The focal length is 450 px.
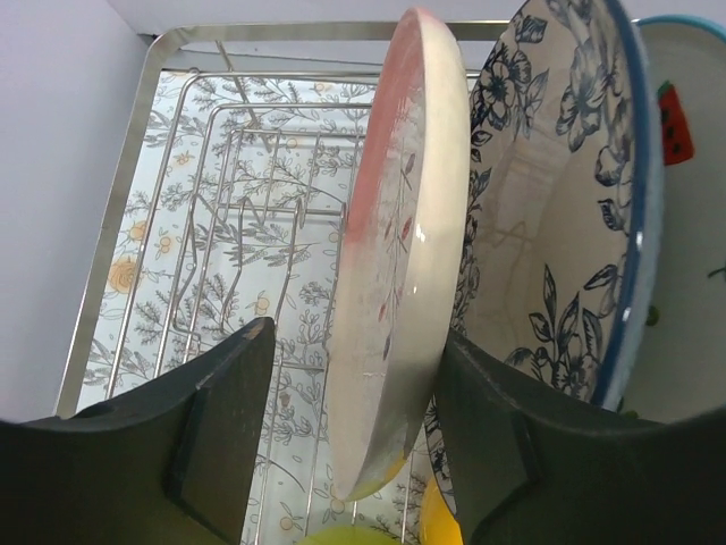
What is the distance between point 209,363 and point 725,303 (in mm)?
142

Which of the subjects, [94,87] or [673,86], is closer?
[673,86]

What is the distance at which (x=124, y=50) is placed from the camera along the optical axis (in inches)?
15.92

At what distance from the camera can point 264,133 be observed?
365 millimetres

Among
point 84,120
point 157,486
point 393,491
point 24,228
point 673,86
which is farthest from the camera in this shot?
point 84,120

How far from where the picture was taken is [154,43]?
0.854 feet

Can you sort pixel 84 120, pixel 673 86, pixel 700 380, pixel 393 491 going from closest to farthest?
pixel 700 380 < pixel 673 86 < pixel 393 491 < pixel 84 120

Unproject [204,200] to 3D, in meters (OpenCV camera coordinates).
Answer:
(-0.120, -0.061, 0.357)

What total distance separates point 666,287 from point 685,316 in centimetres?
1.3

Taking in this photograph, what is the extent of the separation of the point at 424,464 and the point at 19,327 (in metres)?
0.321

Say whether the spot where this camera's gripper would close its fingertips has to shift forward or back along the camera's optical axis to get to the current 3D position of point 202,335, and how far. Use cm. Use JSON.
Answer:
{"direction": "forward", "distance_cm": 18.7}

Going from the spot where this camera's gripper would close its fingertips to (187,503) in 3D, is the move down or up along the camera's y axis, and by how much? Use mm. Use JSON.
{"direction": "down", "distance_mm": 21}

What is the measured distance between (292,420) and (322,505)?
0.194 feet

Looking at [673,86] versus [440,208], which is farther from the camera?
[673,86]

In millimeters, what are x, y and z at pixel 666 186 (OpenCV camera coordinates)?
(112, -32, 158)

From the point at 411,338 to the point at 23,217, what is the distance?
1.145 feet

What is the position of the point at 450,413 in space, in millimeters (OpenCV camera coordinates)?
(25, 36, 115)

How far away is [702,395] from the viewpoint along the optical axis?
0.122m

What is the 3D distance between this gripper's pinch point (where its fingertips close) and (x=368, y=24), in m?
0.182

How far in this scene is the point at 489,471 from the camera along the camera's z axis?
0.083 meters

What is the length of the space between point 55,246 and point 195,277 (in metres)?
0.124

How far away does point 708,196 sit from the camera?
0.451ft

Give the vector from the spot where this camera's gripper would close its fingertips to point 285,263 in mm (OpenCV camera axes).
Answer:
(-51, -28, 190)

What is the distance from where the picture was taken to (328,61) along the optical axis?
1.216 feet

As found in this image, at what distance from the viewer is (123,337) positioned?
0.302 meters

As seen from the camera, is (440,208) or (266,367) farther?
(266,367)

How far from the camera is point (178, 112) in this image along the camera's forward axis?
0.967 ft
